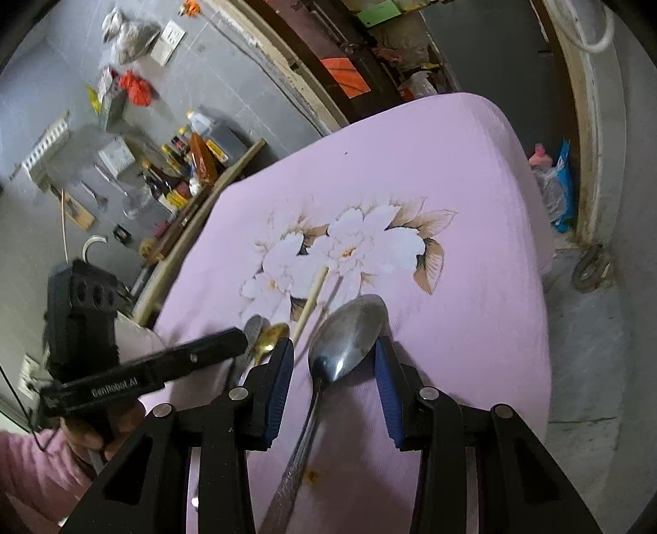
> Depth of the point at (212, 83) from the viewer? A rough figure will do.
~60 cm
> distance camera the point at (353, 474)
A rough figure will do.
~8 cm
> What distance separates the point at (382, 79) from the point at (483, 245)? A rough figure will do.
~138 cm
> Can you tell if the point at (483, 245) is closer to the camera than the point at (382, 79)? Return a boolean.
true
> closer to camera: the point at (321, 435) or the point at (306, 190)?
the point at (321, 435)
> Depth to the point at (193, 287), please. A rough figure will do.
~33 cm
